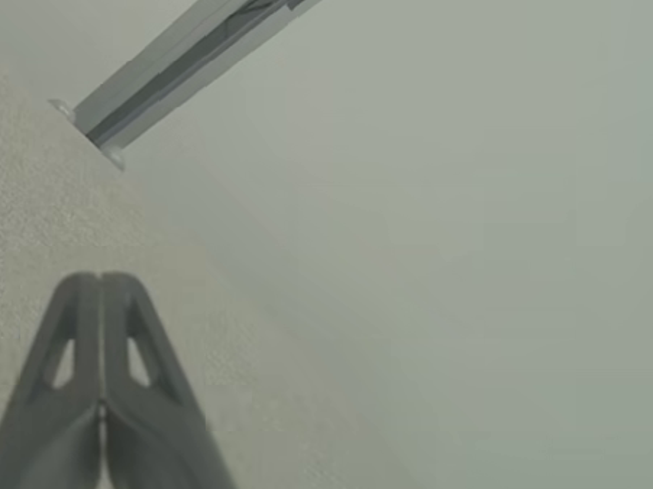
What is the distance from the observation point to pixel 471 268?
858 mm

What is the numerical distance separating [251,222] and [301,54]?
0.20 metres

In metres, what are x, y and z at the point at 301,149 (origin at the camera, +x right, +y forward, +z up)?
(-0.025, 0.748, 0.096)

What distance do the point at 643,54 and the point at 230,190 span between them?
0.39m

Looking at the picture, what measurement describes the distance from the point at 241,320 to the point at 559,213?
471 millimetres

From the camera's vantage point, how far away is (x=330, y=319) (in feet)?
2.92

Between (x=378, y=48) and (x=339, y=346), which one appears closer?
(x=378, y=48)

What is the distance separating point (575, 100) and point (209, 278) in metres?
0.44

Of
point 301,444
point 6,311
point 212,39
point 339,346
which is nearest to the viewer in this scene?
point 6,311

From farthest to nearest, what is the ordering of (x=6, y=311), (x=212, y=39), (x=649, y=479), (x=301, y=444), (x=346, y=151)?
(x=649, y=479)
(x=346, y=151)
(x=212, y=39)
(x=301, y=444)
(x=6, y=311)

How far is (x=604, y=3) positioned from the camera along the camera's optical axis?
27.20 inches

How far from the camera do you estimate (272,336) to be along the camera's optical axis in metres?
0.48

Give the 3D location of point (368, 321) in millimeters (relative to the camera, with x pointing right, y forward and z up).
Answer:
(44, 897, -90)

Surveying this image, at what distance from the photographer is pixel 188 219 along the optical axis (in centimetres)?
78.7

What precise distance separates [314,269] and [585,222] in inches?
10.84

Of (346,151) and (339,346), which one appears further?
(339,346)

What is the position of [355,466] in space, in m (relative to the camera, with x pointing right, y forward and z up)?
(0.015, 0.482, -0.139)

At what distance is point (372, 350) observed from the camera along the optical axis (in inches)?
36.40

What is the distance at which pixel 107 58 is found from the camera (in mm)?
652

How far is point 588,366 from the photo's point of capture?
96.5 cm

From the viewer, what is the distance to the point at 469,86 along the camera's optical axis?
72.5 centimetres

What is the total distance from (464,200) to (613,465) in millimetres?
482

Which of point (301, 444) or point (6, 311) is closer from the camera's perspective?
point (6, 311)
